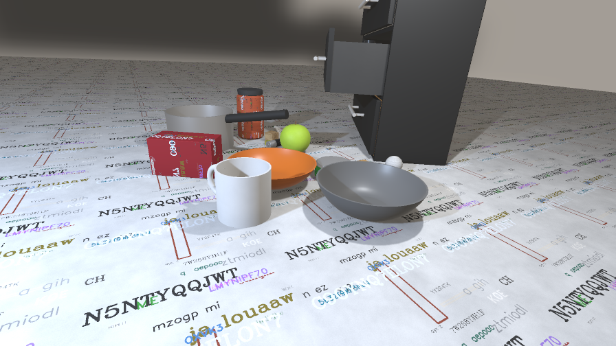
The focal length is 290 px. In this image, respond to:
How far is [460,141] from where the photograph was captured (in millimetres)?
1000

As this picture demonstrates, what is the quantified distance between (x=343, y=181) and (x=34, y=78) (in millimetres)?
2298

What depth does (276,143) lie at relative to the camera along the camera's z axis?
32.10 inches

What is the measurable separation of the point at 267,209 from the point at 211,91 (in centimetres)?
148.4

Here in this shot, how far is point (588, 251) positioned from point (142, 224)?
2.202 feet

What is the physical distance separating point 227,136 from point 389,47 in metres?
0.45

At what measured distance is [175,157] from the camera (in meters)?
0.59

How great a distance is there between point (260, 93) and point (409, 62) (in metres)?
0.41

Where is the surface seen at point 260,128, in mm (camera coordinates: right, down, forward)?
(-141, -133, 881)

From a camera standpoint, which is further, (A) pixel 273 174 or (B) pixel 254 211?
(A) pixel 273 174

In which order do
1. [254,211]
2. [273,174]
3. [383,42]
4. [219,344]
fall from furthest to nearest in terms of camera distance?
[383,42], [273,174], [254,211], [219,344]

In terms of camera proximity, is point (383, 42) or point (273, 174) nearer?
point (273, 174)

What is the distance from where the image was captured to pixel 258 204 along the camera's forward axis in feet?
1.47

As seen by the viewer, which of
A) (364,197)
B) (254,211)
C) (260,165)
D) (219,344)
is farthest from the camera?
(364,197)

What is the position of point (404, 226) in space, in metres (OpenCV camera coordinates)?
(0.157, 0.088, 0.478)

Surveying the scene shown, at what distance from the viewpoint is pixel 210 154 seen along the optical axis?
58.7cm

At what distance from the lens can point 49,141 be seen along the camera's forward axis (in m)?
0.77

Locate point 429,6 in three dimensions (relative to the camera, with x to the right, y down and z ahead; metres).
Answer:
(0.258, -0.354, 0.625)

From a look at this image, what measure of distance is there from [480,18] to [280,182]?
1.819 feet

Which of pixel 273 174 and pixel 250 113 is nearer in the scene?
pixel 273 174

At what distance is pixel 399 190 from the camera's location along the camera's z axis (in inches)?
21.64

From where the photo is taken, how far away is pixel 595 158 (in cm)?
89.0

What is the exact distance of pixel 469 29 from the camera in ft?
2.10
